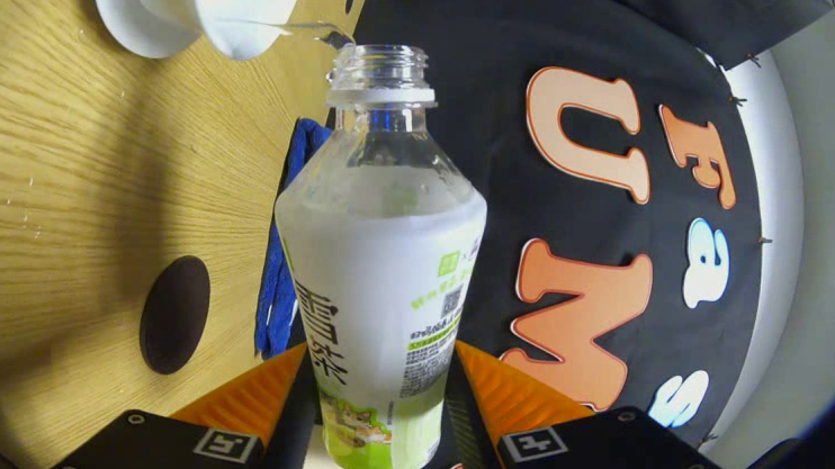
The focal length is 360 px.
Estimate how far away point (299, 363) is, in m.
0.119
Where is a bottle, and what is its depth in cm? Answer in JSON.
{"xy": [377, 208], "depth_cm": 8.0}
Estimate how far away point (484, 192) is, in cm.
58.6
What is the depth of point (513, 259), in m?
0.552
